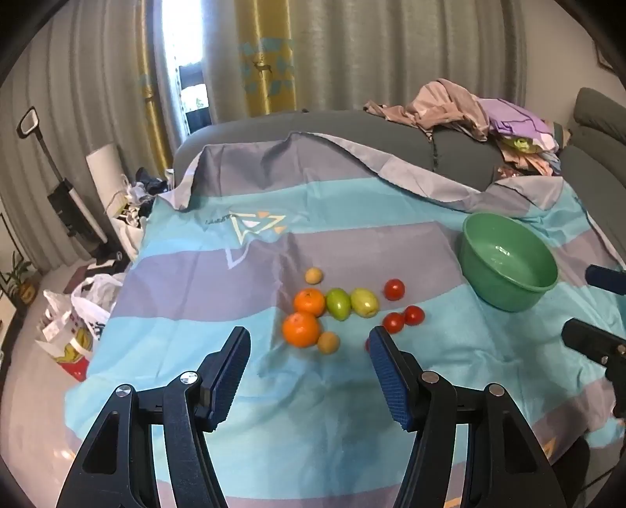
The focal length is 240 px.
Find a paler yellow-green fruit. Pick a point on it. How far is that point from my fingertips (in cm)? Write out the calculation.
Where the fingertips would meet: at (311, 330), depth ~ 13.1 cm
Paler yellow-green fruit: at (365, 302), depth ~ 30.9 cm
Forward = object depth - fingertip depth = 30.9 - 13.1 = 17.8 cm
Right of the fingertips ~ 7.0 cm
Down from the fingertips ~ 1.0 cm
Straight-line distance = sqrt(forward**2 + right**2 + down**2) = sqrt(17.8**2 + 7.0**2 + 1.0**2) = 19.2 cm
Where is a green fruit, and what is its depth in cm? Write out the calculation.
Location: (337, 304)
Opposite edges: (336, 288), (340, 321)
Size in pixels = sqrt((340 - 336)**2 + (321 - 288)**2) = 33 px
True size ~ 4.5 cm
Depth = focal length * true size / size in pixels = 240 * 4.5 / 33 = 32.7 cm
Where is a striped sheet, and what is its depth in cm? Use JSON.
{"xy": [313, 410], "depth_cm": 21.9}
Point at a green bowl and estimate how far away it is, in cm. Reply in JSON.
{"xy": [509, 289], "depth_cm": 25.6}
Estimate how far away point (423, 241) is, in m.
0.399
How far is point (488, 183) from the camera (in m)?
0.579
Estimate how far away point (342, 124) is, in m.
0.570
